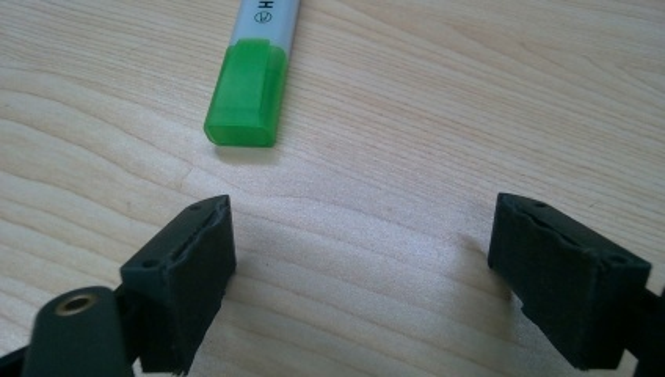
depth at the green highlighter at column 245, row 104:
118mm
